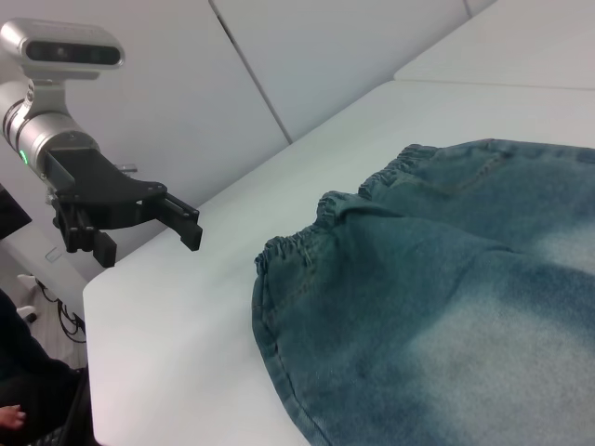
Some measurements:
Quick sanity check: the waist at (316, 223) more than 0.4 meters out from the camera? Yes.
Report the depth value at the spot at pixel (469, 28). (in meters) 1.005 meters or so.
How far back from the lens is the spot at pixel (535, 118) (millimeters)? 611 millimeters or so.
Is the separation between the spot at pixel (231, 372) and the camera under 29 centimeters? No.
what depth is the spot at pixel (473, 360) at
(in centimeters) Somewhere near 37.6 centimeters.
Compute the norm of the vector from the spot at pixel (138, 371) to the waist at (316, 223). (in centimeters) Somewhere around 24.4 centimeters.
